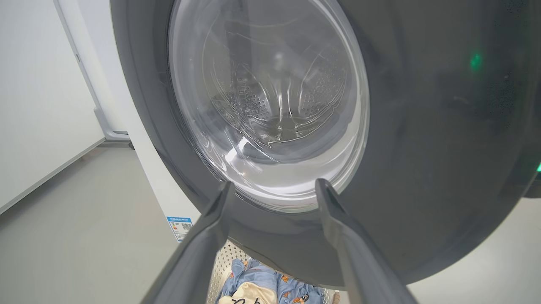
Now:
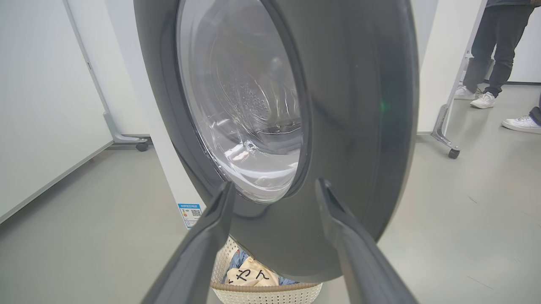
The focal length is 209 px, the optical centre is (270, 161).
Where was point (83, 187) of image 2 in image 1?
[71, 188]
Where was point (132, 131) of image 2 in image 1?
[124, 128]
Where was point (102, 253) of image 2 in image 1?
[86, 266]
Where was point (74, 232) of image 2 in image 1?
[58, 239]
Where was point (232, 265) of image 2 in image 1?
[225, 291]
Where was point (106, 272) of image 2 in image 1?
[88, 288]
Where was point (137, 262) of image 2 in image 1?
[123, 278]
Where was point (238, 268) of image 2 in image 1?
[231, 297]
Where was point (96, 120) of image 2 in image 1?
[86, 116]
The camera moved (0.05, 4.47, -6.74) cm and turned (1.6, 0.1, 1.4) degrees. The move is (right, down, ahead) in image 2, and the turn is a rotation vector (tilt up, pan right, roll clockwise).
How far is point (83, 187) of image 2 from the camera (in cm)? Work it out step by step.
In image 1: (71, 188)
Lens distortion: too large to triangulate
Depth by eye ≈ 96.0 cm
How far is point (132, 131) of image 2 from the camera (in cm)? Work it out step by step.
In image 1: (124, 128)
Lens distortion: small
Corrected for the turn = (124, 128) rotated by (-1.6, -0.1, -1.4) degrees = (123, 137)
Parallax in x = 123 - 132 = -9 px, too small to triangulate
Depth by eye ≈ 118.9 cm
